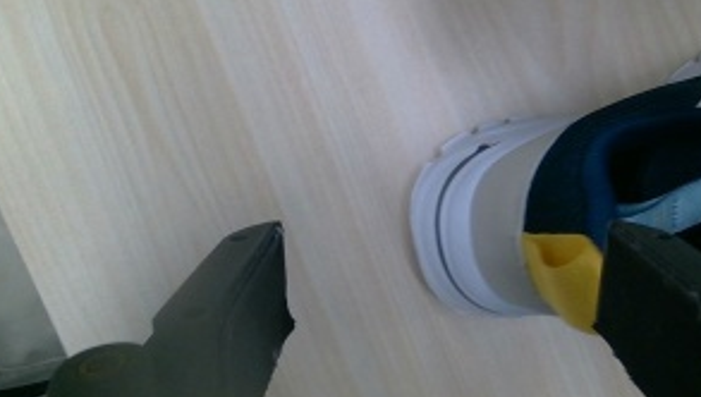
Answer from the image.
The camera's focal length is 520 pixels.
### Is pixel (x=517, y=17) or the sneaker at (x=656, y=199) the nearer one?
the sneaker at (x=656, y=199)

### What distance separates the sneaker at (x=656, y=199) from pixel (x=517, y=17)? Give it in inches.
roughly 4.4 in

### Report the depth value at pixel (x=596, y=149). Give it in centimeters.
roughly 13.7 cm

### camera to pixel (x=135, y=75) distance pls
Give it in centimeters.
roughly 22.5 cm

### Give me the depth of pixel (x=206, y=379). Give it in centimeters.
roughly 7.0 cm

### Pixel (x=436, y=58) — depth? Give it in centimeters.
roughly 22.0 cm

